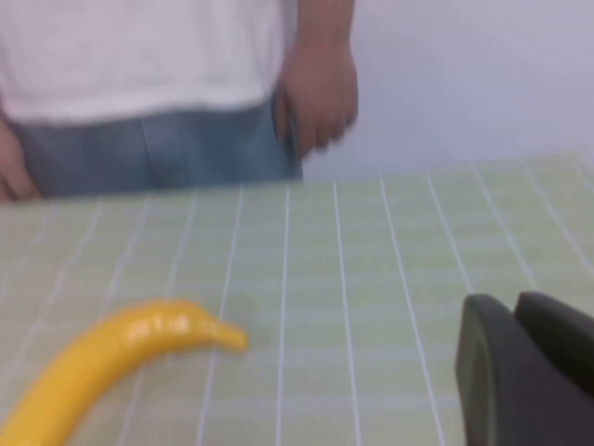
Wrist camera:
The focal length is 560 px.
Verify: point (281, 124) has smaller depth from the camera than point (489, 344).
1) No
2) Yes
1
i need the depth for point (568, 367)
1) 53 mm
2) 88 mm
2
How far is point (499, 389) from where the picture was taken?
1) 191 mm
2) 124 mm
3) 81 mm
3
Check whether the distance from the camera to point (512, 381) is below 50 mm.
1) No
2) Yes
1
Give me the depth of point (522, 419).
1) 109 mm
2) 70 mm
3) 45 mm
2
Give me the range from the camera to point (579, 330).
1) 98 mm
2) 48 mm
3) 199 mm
1
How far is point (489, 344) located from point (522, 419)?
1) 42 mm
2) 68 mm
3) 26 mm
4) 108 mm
3
